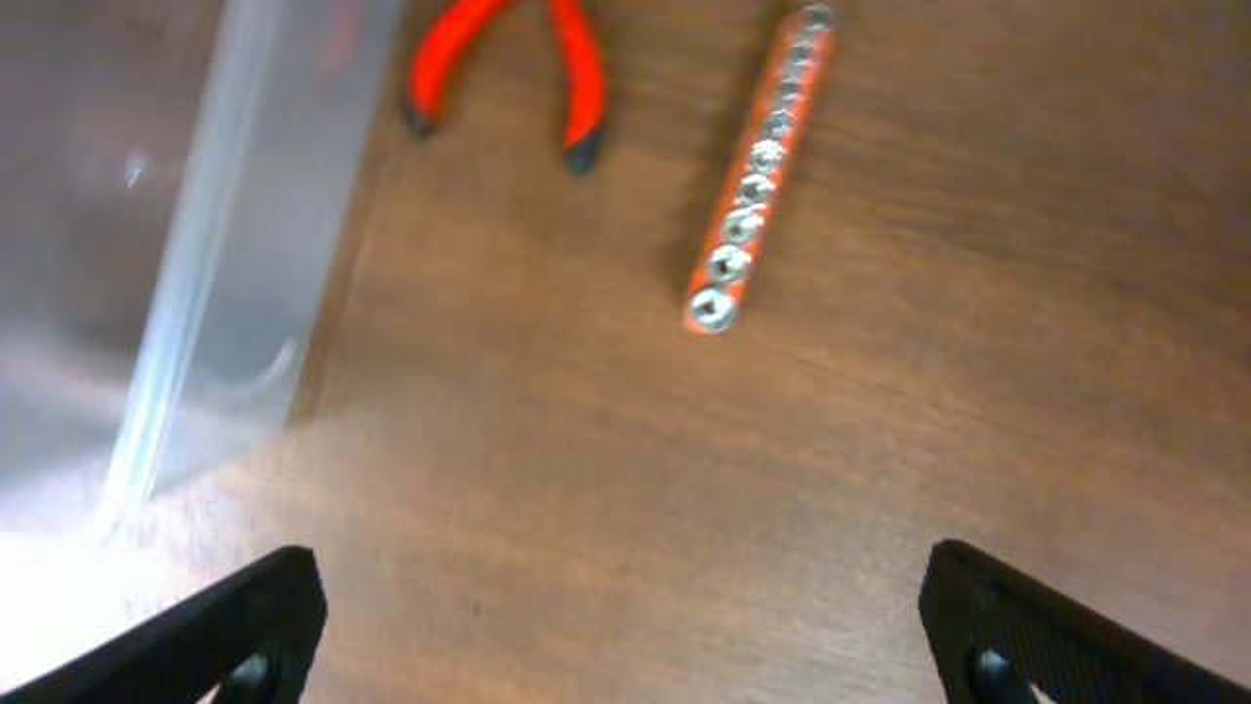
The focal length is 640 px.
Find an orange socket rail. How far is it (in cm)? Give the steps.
Pixel: (802, 49)
Opposite edges: (736, 160), (784, 177)
Span in pixels = √((784 - 736)² + (177 - 160)²) = 51 px
Physical span ≈ 1.8 cm
Distance = focal length × physical span / span in pixels = 640 × 1.8 / 51 = 22.6 cm
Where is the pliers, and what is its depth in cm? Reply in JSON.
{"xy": [454, 32], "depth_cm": 22.4}
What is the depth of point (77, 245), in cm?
24.2
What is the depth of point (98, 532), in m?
0.249
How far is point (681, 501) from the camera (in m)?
0.249
